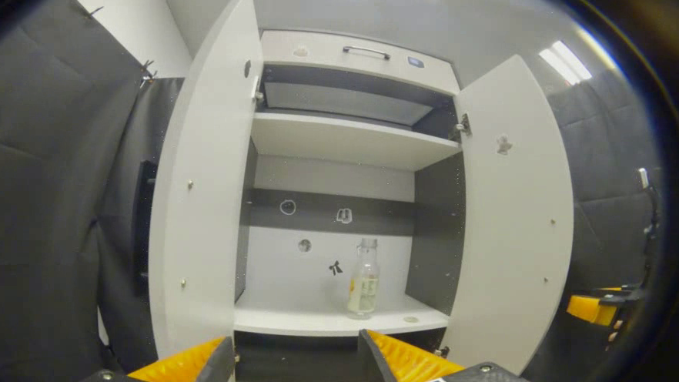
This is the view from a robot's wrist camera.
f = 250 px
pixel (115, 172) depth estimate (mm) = 691
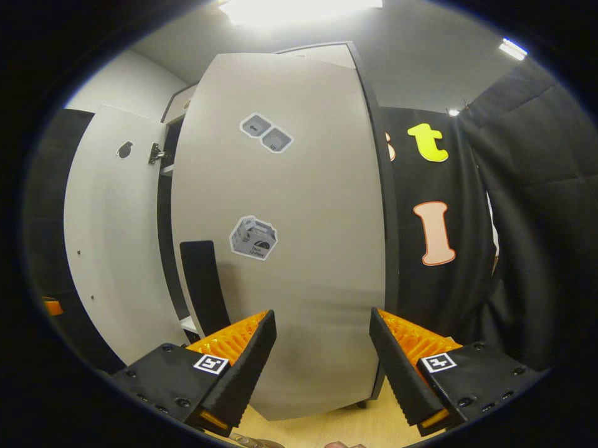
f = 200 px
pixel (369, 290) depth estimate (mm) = 264
